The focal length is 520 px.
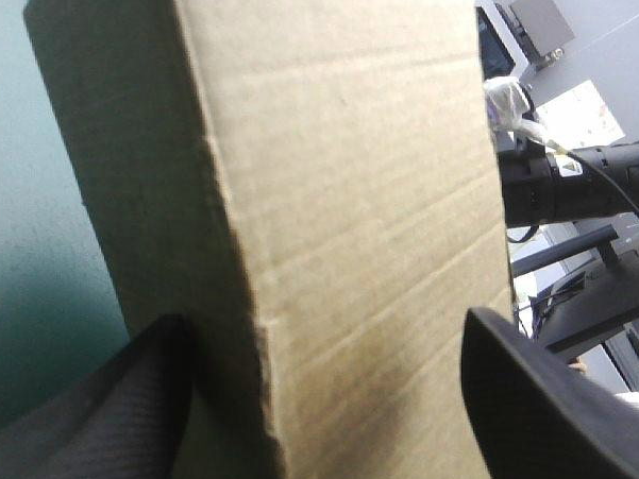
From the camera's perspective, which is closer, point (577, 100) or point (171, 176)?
point (171, 176)

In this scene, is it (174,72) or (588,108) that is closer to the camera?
(174,72)

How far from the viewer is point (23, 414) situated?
326mm

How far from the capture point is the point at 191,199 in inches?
3.84

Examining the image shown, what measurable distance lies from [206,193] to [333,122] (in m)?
0.033

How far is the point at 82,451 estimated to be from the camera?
0.071 metres

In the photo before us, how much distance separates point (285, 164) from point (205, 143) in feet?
0.056

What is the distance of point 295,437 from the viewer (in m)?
0.105

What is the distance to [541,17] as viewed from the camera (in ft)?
7.378

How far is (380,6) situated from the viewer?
0.120 meters

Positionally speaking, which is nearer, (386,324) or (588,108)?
(386,324)

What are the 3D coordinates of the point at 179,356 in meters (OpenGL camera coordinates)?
(-0.029, -0.024, -0.110)

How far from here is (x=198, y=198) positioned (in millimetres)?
95

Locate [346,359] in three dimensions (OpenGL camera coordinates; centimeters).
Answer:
(0.6, -2.6, -11.5)

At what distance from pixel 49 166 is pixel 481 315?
404 mm

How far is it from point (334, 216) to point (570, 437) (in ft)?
0.188

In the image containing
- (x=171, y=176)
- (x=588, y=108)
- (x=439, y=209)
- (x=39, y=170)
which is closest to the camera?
(x=171, y=176)

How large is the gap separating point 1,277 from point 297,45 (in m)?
0.331

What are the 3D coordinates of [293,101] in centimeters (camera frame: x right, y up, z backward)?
(-0.5, 2.7, -10.0)

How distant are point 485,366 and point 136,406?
0.213ft

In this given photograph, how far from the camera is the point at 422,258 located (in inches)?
5.35

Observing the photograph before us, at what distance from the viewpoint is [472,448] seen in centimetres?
15.8

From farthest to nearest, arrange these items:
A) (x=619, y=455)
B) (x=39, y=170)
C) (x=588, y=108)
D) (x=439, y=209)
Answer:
(x=588, y=108) → (x=39, y=170) → (x=439, y=209) → (x=619, y=455)
